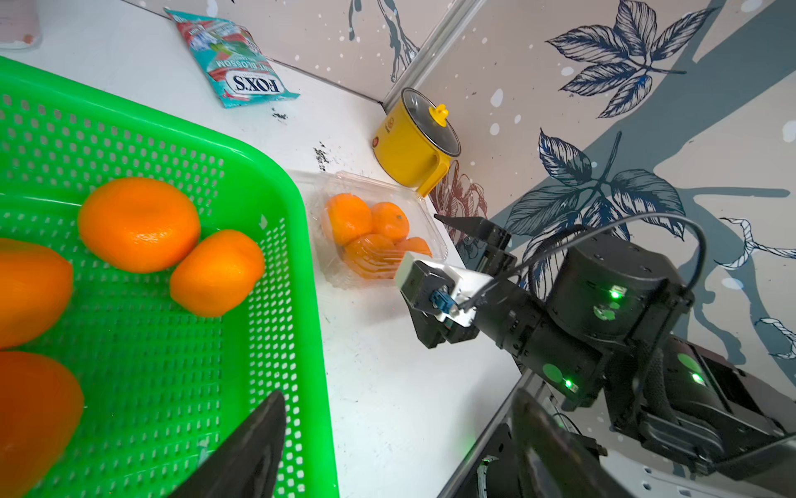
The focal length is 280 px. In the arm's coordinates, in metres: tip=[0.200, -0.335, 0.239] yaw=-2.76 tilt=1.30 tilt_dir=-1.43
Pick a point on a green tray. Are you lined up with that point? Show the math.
Green tray: pixel (175, 374)
Spot straight below the gripper: (215, 468)
Offset right in the image ≈ -0.053 m
Offset up in the image ≈ 0.055 m
Image right, in the arm's axes = (cos(yaw), sin(yaw)) = (cos(-2.76), sin(-2.76)) = (-0.928, -0.372)
Image up, in the arm's axes = (-sin(yaw), cos(yaw)) = (0.372, -0.928)
Move = offset right · image right + offset up · image up = -0.053 · (-0.928, -0.372) + 0.055 · (0.372, -0.928) = (0.070, -0.031) m
Goal = tip + move = (0.200, -0.335) + (0.070, -0.031) = (0.270, -0.366) m
Distance to move = √(0.070² + (-0.031)²) = 0.077 m
Lined up (within 0.02 m)? 0.077 ≥ 0.02, so no
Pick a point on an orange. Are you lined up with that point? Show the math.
Orange: pixel (137, 216)
Spot straight below the gripper: (215, 468)
Offset right in the image ≈ -0.126 m
Offset up in the image ≈ 0.131 m
Image right, in the arm's axes = (cos(yaw), sin(yaw)) = (cos(-2.76), sin(-2.76)) = (-0.928, -0.372)
Image up, in the arm's axes = (-sin(yaw), cos(yaw)) = (0.372, -0.928)
Move = offset right · image right + offset up · image up = -0.126 · (-0.928, -0.372) + 0.131 · (0.372, -0.928) = (0.166, -0.075) m
Goal = tip + move = (0.200, -0.335) + (0.166, -0.075) = (0.366, -0.410) m
Distance to move = √(0.166² + (-0.075)²) = 0.182 m
Lined up (within 0.02 m)? 0.182 ≥ 0.02, so no
